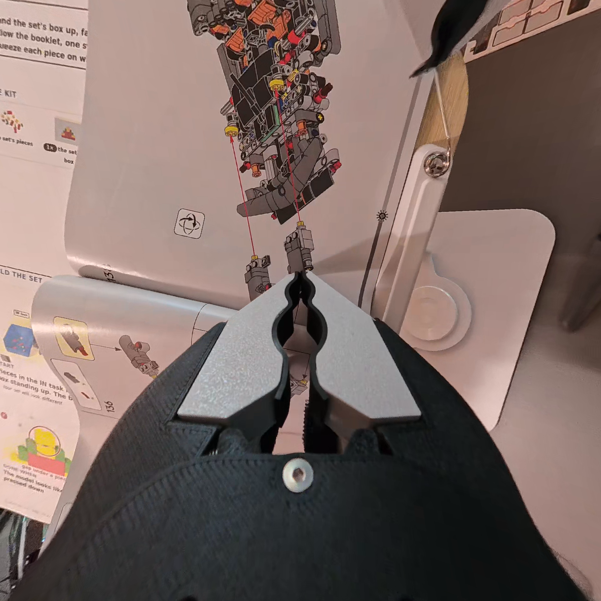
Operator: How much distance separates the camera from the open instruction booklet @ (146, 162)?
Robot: 14.1 cm
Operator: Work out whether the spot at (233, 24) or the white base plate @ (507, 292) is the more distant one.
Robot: the white base plate @ (507, 292)
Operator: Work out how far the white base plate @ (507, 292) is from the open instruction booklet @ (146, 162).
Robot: 30.5 cm
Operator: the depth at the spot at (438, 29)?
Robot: 9.5 cm
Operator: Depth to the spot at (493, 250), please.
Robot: 24.6 cm
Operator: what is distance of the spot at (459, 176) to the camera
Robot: 27.3 cm
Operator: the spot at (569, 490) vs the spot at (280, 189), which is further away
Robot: the spot at (569, 490)
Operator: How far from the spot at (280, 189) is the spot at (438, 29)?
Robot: 8.7 cm
